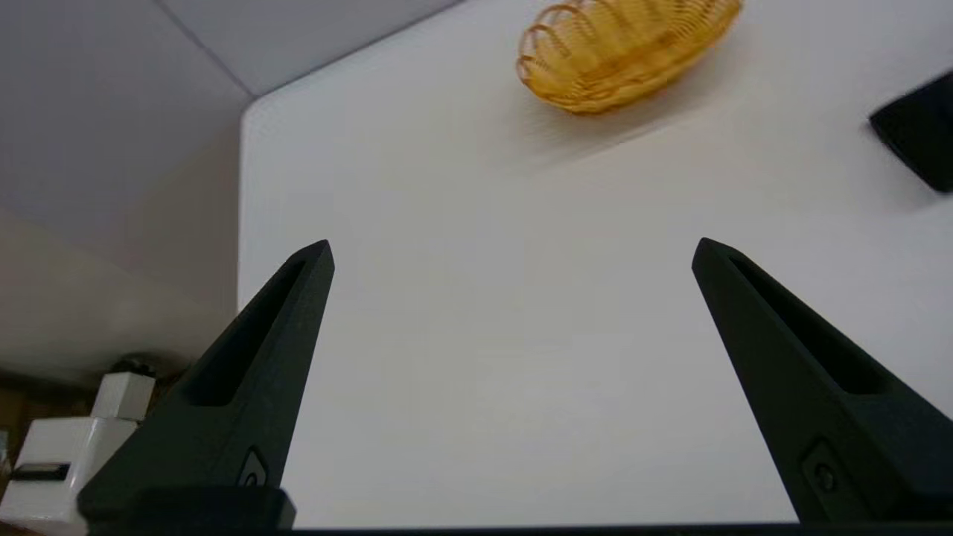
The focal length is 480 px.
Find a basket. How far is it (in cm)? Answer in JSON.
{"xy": [625, 53], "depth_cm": 40.9}
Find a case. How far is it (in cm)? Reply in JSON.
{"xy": [920, 134], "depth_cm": 30.6}
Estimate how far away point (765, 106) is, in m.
0.36
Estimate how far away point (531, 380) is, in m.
0.34
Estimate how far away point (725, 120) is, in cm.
37.0
